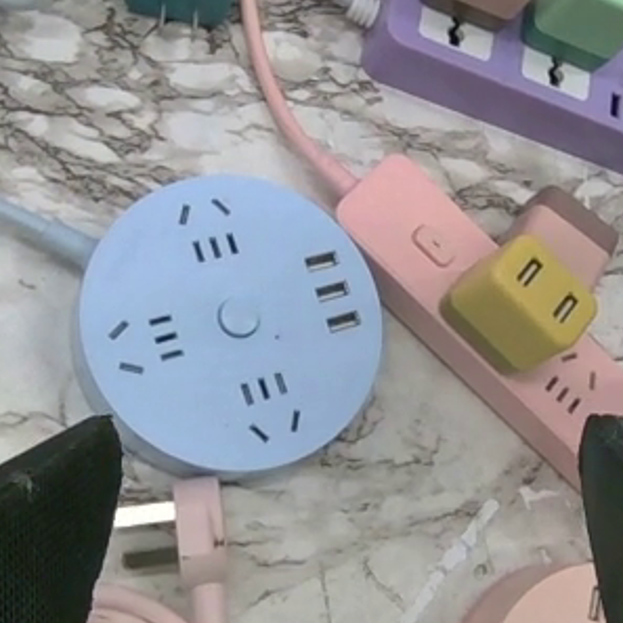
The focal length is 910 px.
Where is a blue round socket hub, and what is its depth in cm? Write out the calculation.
Location: (227, 298)
Edges: (78, 326), (382, 326)
Size in the image = 382 - 78 = 304 px
Real size ~ 10.7 cm
Depth = focal length * real size / size in the image = 910 * 10.7 / 304 = 32.0 cm
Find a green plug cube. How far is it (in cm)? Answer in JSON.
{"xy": [592, 7], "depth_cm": 36.7}
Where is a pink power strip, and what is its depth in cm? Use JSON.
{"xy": [420, 238], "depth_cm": 35.5}
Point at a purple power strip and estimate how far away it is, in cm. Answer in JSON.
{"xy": [617, 116], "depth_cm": 41.0}
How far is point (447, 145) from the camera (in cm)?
40.6
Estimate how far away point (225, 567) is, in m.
0.296
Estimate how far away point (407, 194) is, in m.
0.360
